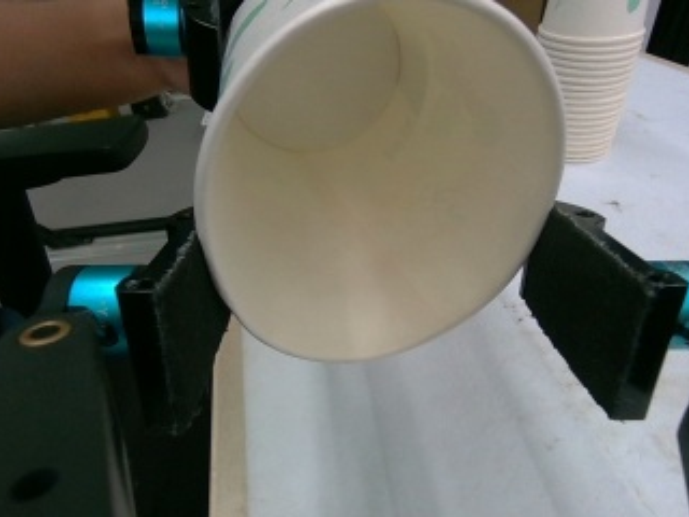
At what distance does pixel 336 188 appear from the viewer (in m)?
0.14

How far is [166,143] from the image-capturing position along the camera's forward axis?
2036 millimetres

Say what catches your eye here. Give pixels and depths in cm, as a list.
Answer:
- cup (382, 162): 13.4 cm

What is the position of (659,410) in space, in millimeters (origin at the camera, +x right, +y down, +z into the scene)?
(133, 64, 197)

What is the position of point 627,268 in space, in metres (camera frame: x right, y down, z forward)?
(0.047, 0.002, 0.077)

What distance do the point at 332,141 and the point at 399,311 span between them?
0.206 ft

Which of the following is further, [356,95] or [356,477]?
[356,477]

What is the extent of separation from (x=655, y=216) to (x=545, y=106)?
0.28m

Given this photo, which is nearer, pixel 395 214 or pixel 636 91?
pixel 395 214

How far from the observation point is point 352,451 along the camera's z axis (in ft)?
0.63

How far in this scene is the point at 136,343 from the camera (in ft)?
0.24

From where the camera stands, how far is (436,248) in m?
0.11

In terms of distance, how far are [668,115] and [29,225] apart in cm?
60.1

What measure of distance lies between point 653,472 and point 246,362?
17.8cm

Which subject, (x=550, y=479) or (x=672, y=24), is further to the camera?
(x=672, y=24)

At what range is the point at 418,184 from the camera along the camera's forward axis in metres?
0.12

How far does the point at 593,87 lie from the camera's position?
1.118 feet

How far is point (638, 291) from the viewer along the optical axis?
7.4cm
